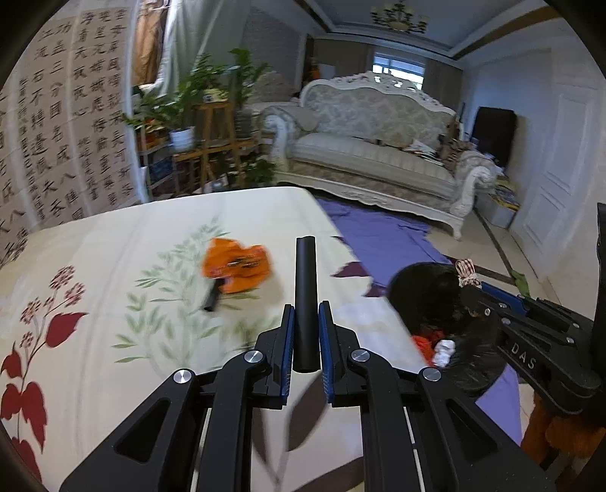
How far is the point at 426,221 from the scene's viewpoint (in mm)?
1691

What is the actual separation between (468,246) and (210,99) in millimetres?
2103

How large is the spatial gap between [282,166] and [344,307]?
1.66 meters

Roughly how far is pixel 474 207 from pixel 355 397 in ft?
9.97

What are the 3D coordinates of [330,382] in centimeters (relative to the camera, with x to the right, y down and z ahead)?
(0.8, 4.3, 6.9)

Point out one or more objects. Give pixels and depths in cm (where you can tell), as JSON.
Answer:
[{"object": "crumpled orange wrapper", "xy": [237, 270], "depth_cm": 22.9}, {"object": "table", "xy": [95, 272]}, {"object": "sofa", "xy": [379, 151], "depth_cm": 149.2}, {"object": "long black tube", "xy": [305, 299], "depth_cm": 12.3}, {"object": "short black tube", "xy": [211, 300], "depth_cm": 21.9}]

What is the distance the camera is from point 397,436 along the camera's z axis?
4.1 centimetres

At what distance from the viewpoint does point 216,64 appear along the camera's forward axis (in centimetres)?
94.2

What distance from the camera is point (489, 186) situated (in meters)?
1.30

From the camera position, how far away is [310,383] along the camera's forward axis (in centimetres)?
17.1

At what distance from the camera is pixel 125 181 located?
2.830 ft

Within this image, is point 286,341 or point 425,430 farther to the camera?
point 286,341

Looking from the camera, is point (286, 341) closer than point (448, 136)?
Yes

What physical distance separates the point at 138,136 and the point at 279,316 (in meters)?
1.41

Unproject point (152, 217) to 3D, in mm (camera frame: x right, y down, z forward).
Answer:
(-271, -66, 341)

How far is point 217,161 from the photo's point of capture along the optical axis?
137.1 centimetres

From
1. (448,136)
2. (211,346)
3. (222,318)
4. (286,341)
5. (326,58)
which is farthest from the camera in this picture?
(326,58)

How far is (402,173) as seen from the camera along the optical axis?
57.14 inches
